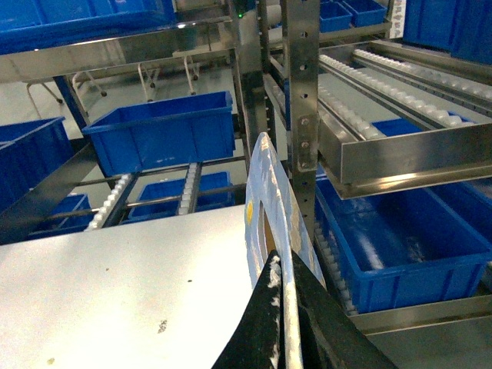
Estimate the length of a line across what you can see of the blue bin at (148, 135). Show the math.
True span ≈ 45.6 cm
Endpoints: (93, 144), (232, 123)
Span in pixels = √((232 − 93)² + (144 − 123)²) = 141 px
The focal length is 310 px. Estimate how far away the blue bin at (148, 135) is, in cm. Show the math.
Depth = focal length × true span / span in pixels = 310 × 45.6 / 141 = 100.3 cm
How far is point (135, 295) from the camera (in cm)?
48.9
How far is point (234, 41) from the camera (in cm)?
47.0
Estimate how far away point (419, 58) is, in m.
0.98
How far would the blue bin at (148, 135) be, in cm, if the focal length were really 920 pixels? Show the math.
Depth = focal length × true span / span in pixels = 920 × 45.6 / 141 = 297.5 cm
